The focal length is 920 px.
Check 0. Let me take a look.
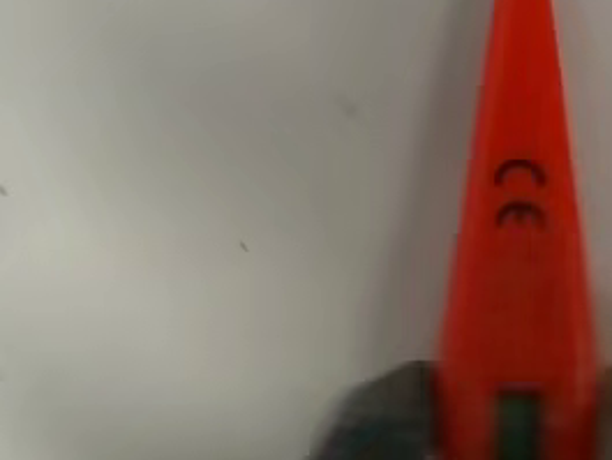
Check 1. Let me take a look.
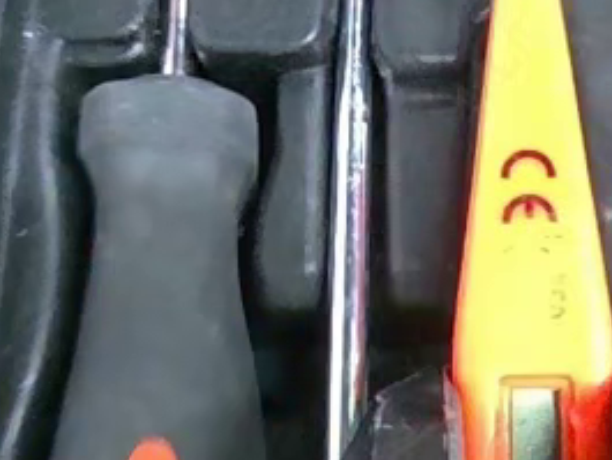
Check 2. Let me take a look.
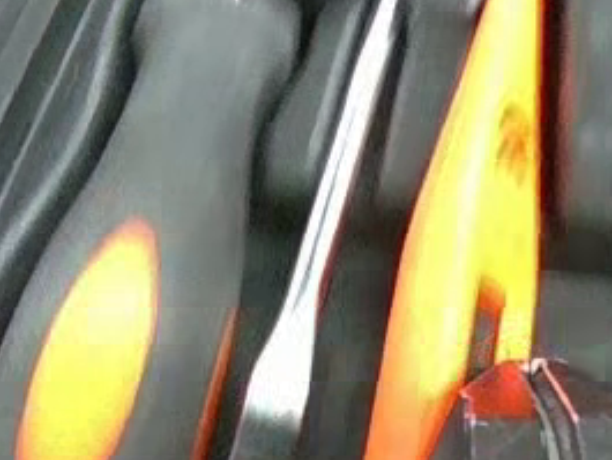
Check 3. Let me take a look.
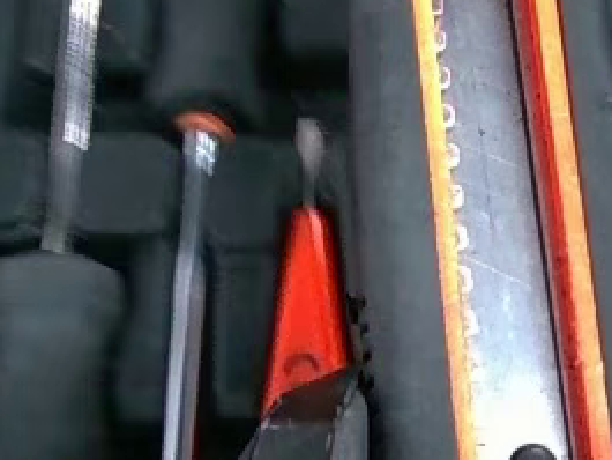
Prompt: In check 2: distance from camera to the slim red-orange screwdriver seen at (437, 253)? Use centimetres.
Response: Depth: 10.7 centimetres.

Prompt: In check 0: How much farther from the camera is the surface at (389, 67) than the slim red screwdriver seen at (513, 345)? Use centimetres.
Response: That's about 2.2 centimetres.

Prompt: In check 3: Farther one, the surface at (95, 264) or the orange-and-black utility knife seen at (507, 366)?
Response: the surface at (95, 264)

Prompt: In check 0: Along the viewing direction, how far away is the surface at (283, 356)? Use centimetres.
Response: Around 10.6 centimetres.

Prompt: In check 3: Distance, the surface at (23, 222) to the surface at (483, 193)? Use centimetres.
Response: About 7.8 centimetres, straight-line.

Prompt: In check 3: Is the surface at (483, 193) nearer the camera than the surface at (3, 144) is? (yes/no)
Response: Yes.

